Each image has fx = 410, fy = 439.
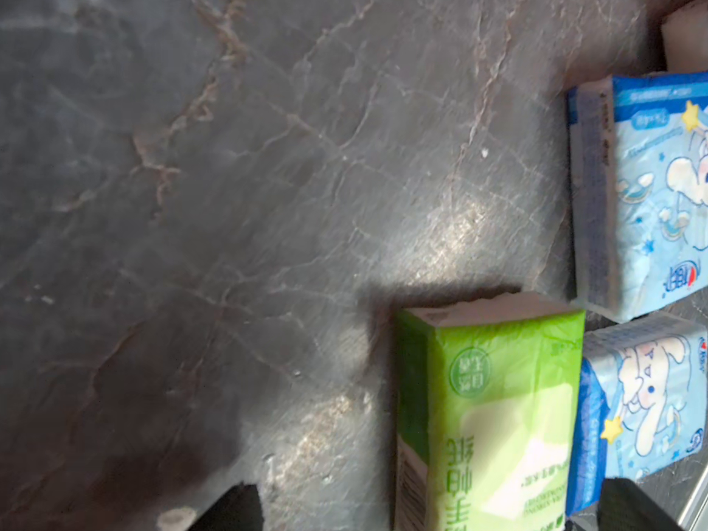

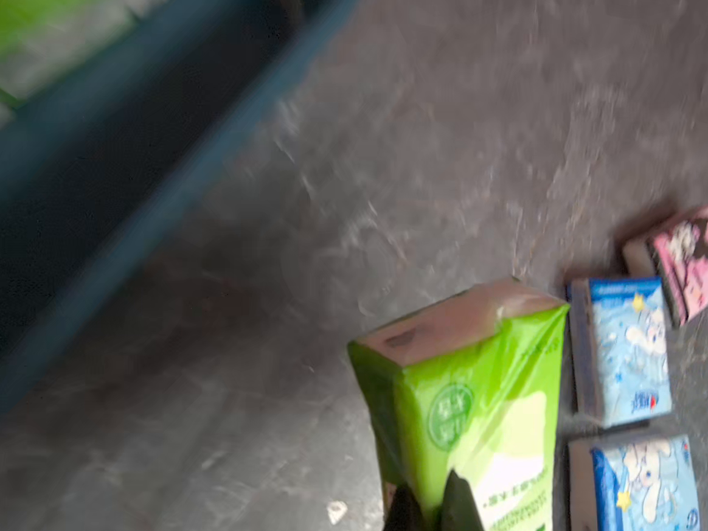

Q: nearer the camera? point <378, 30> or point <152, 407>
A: Point <152, 407>.
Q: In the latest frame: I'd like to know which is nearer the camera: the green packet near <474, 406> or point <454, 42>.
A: The green packet near <474, 406>.
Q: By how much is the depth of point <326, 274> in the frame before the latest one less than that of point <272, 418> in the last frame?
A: 6.6 centimetres.
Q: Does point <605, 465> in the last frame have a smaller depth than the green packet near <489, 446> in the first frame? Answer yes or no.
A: No.
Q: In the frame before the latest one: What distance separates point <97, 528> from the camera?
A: Approx. 10.7 centimetres.
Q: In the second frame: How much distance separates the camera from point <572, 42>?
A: Approx. 24.4 centimetres.
